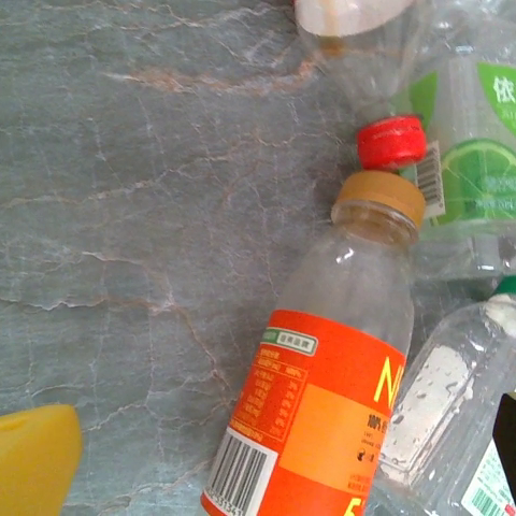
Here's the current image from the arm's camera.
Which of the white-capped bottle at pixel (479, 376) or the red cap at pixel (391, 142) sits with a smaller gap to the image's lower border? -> The white-capped bottle.
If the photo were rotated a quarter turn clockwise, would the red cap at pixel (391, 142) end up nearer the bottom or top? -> Bottom.
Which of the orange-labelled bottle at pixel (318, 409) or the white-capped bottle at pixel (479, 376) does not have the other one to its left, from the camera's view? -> The orange-labelled bottle.
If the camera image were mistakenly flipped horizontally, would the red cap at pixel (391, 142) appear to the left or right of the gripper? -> Left.
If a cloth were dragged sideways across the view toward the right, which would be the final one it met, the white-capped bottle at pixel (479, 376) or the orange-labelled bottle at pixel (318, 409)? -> The white-capped bottle.
